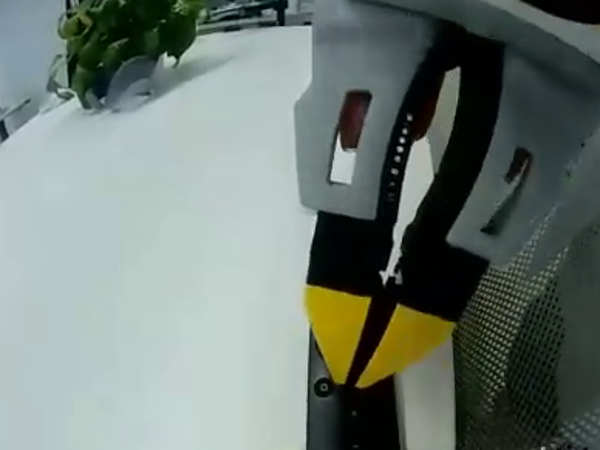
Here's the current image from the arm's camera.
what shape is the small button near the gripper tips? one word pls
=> Round
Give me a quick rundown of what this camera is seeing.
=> A grey and black gripper with yellow fingertips is pointing down at a slim black device on a white table. There's a leafy green plant at the top left, and a dark mesh surface on the right side.
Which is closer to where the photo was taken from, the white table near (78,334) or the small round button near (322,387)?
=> The nearer one is the small round button.
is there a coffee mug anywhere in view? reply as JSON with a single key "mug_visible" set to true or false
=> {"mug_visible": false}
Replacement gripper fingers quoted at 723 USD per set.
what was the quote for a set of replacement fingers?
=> The quote was 723 USD per set.
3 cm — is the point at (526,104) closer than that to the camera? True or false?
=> False
